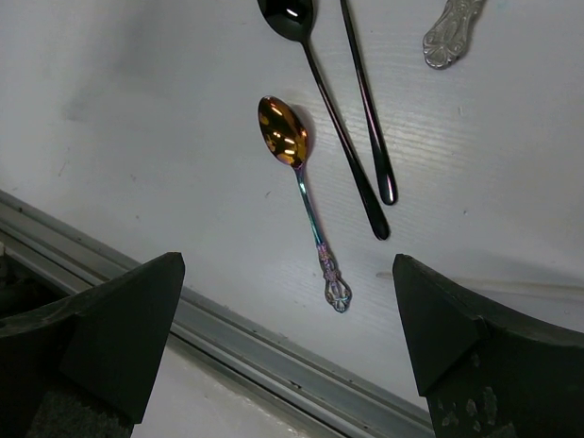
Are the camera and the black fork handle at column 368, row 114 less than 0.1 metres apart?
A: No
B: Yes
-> A
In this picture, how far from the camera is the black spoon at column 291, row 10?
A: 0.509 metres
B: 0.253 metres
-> B
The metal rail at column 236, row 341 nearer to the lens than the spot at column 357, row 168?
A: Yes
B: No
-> B
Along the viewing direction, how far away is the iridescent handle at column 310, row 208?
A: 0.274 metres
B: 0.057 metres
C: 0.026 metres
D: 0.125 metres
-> A
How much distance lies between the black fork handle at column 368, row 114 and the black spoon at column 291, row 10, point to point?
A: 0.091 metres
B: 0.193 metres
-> A
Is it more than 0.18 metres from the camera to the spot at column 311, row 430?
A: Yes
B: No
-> A
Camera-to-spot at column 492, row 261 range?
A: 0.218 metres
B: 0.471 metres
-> A
